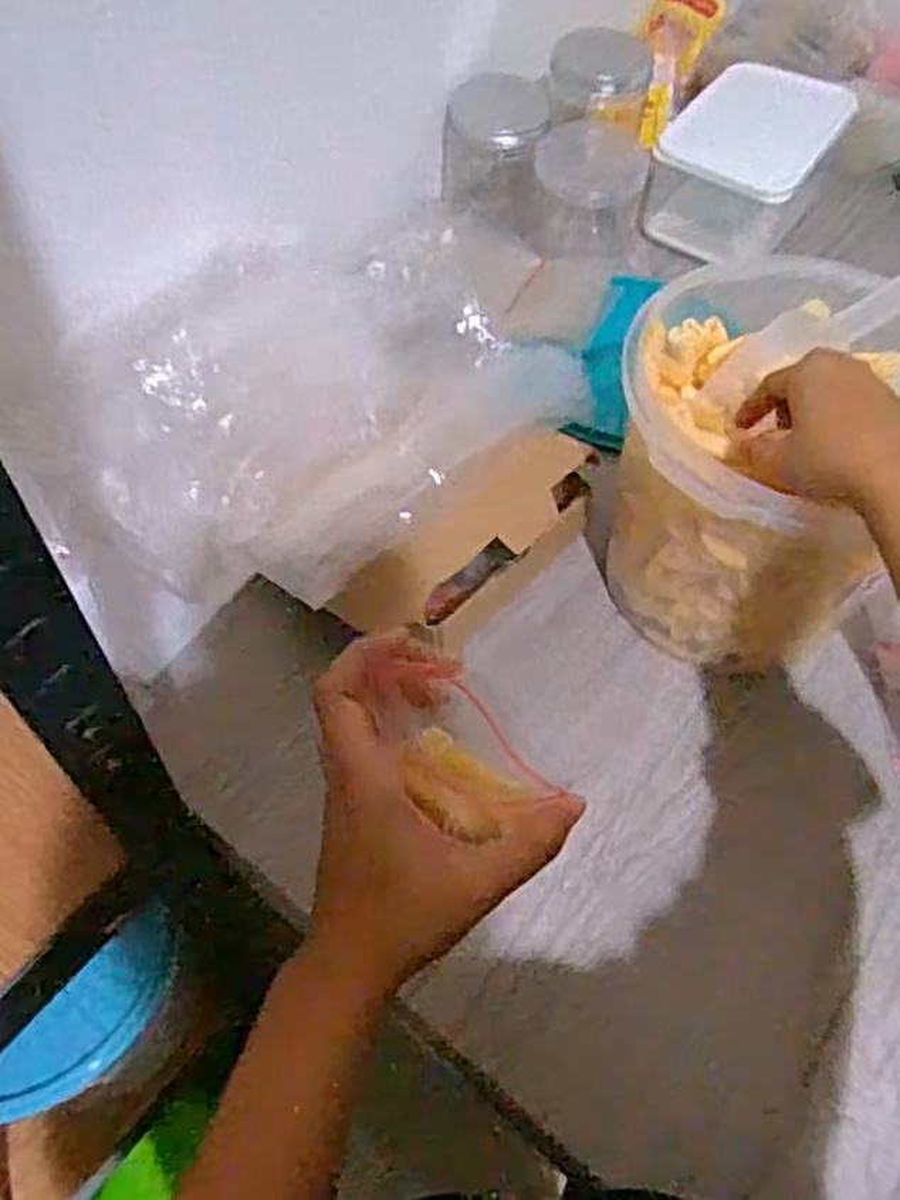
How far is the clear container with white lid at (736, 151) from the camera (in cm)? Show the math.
Opposite edges: (784, 70), (691, 259)
Actual size ~ 19.4 cm
Size in the image = sqrt((784 - 691)**2 + (259 - 70)**2) = 211 px
Focal length ~ 930 px
Depth = focal length * actual size / size in the image = 930 * 19.4 / 211 = 85.5 cm
